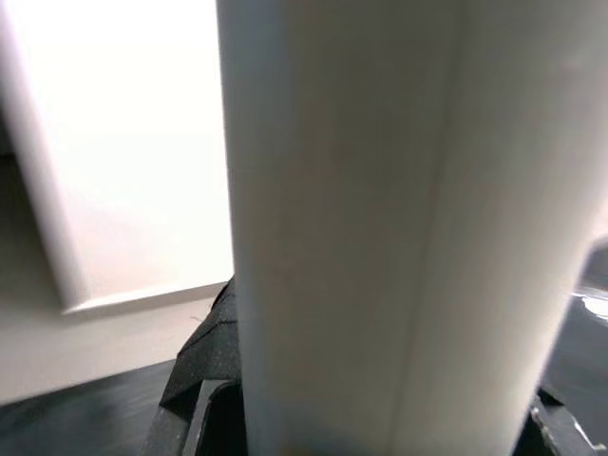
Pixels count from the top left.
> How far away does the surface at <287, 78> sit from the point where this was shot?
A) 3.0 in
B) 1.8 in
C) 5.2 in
B) 1.8 in
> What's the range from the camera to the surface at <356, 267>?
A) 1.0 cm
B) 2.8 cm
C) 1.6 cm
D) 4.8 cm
D) 4.8 cm
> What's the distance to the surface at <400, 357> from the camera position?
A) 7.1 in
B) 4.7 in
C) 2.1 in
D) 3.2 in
C) 2.1 in
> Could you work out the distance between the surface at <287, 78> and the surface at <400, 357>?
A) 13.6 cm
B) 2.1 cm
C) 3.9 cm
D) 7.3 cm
C) 3.9 cm
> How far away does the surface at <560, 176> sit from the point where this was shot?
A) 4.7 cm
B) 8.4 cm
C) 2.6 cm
A) 4.7 cm
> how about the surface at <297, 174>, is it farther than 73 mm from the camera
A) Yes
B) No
B) No
